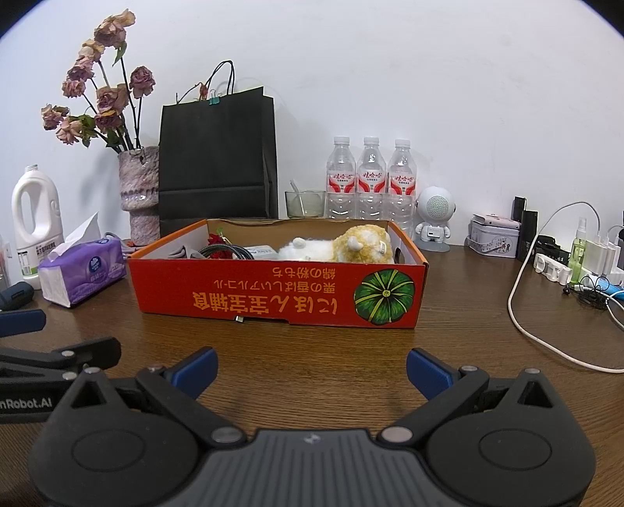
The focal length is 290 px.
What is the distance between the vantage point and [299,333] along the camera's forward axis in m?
0.282

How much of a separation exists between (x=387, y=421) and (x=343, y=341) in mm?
103

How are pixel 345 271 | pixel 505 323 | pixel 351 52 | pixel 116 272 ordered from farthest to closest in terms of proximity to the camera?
pixel 351 52, pixel 116 272, pixel 505 323, pixel 345 271

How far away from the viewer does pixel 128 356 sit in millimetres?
234

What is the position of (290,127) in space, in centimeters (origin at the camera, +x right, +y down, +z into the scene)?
(-5.2, -34.3, 58.3)

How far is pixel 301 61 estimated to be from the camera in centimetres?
51.7

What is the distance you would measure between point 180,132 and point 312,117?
0.291 metres

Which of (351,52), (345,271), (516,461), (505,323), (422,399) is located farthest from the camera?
(351,52)

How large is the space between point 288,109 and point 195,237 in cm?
36.3

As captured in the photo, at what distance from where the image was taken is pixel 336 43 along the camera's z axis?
0.487 m

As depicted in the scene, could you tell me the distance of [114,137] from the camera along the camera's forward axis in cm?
51.6

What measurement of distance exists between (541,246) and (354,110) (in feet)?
1.688

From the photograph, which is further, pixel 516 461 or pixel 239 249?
pixel 239 249

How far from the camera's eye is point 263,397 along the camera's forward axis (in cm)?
20.1

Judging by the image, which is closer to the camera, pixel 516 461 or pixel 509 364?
pixel 516 461

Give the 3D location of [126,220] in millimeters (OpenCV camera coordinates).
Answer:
(-562, -183, 726)

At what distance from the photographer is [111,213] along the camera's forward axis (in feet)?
2.387

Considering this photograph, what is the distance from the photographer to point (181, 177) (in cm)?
54.1

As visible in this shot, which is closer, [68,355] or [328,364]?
[68,355]

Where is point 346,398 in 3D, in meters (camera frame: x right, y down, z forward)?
(0.025, 0.086, 0.200)

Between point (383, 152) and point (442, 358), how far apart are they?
0.486 meters

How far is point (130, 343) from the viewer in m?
0.253

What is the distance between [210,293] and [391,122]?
0.521 metres
